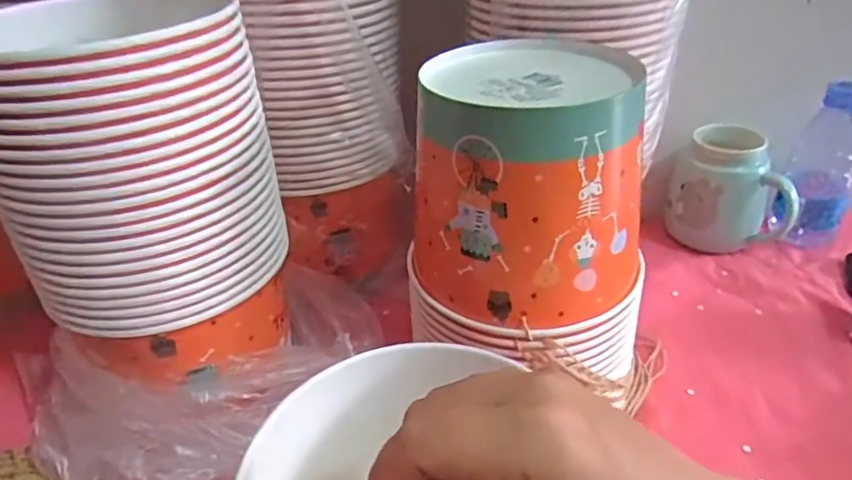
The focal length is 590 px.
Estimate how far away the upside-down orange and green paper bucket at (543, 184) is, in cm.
37.5
